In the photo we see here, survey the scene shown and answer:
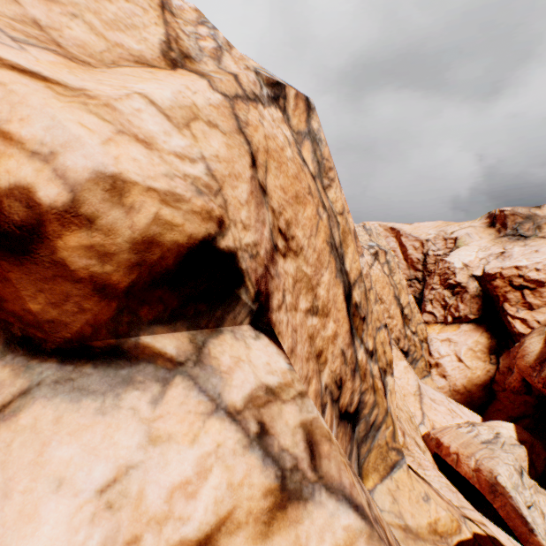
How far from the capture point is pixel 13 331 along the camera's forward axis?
10.3 feet

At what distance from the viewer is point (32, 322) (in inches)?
119

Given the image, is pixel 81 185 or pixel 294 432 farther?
pixel 294 432

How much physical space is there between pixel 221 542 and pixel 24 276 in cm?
311

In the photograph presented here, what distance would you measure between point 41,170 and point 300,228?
5236mm

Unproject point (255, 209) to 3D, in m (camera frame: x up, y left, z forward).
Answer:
(1.14, 0.31, 5.10)

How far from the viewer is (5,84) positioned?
2635 mm

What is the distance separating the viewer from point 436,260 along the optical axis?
45933 millimetres

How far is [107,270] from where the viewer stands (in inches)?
119

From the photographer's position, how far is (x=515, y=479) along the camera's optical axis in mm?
15174

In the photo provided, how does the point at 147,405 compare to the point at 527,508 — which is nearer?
the point at 147,405

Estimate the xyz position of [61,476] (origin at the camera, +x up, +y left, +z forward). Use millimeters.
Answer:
(-1769, 1840, 2440)

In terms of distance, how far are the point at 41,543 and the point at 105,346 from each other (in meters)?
1.69

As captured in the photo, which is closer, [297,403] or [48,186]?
[48,186]

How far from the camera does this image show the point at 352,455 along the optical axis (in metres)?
9.56

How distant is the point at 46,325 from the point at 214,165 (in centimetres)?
294

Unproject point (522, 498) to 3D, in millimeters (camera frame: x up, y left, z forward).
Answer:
(-11640, -12870, 14640)

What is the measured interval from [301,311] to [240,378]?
10.5ft

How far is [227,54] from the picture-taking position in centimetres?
665

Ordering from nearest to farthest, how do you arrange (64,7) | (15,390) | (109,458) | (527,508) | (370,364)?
(109,458) → (15,390) → (64,7) → (370,364) → (527,508)

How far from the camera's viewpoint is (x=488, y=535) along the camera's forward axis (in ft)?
36.0

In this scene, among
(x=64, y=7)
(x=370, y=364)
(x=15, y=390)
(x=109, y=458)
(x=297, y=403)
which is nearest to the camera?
(x=109, y=458)

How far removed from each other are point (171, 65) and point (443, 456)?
2423 cm
